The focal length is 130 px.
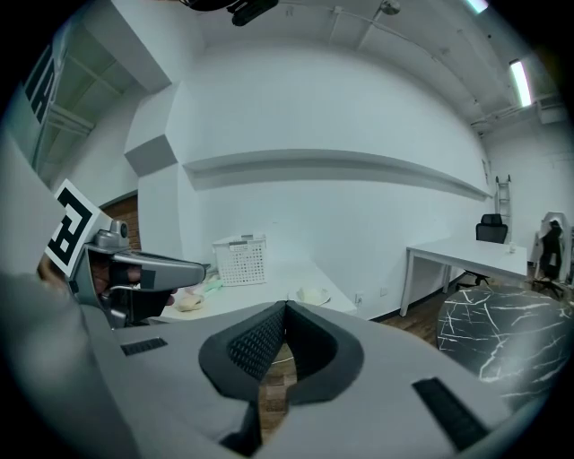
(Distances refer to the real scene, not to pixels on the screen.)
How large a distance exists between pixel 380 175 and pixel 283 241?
3.149 feet

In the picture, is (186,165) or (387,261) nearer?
(186,165)

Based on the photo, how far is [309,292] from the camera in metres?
0.446

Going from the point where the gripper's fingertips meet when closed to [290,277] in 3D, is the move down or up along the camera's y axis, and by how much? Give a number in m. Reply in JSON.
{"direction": "down", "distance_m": 0.183}

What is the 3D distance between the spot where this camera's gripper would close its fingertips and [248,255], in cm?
50.1

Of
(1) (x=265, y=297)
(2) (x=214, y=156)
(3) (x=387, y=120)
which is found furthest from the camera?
(3) (x=387, y=120)

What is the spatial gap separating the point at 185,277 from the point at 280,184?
2.820 feet

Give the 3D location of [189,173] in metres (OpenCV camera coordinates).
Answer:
(-0.685, -0.403, 0.781)

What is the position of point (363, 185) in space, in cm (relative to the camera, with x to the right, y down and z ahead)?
(58.6, -35.9, 94.3)

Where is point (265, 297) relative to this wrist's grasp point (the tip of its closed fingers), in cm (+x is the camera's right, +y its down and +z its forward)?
(-7.9, 20.3, 38.6)

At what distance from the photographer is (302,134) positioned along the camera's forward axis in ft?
2.368

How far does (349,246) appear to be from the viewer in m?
0.965

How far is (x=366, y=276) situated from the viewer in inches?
39.02

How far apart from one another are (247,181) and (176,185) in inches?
17.91

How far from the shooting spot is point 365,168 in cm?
93.5

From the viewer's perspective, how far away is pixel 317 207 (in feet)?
3.045

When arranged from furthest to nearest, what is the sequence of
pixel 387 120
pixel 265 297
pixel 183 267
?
pixel 387 120
pixel 265 297
pixel 183 267

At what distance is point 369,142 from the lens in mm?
763

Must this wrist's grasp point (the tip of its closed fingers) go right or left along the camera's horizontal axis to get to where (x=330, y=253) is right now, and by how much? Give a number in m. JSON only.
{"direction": "right", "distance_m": 0.316}

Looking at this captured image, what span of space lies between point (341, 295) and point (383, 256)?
31.53 inches

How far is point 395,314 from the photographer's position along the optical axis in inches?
40.90

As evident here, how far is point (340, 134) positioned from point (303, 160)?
1.000 feet

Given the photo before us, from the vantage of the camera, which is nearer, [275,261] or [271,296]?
[271,296]

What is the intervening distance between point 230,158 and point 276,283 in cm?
77.3

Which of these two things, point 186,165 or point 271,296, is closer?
point 271,296

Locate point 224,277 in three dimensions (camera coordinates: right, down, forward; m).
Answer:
(-0.291, 0.212, 0.573)

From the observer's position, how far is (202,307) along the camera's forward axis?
0.405 meters
